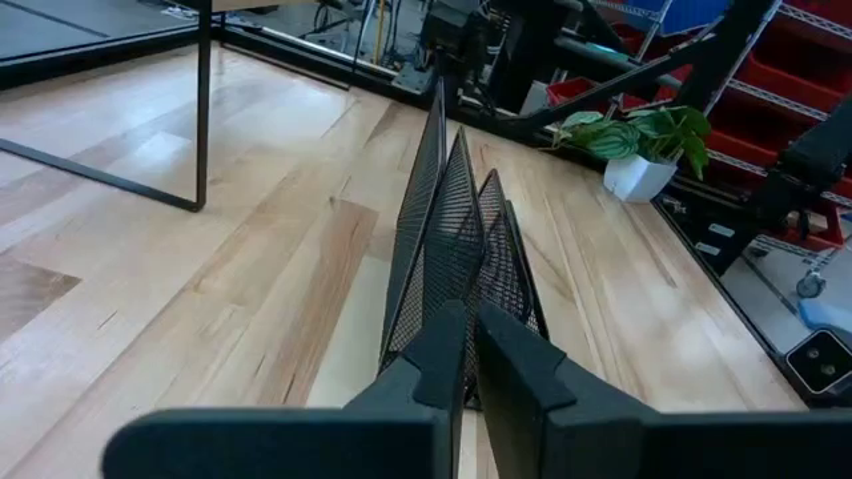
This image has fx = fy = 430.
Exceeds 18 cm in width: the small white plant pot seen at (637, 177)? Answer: nope
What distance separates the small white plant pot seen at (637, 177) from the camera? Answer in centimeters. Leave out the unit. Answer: 66.0
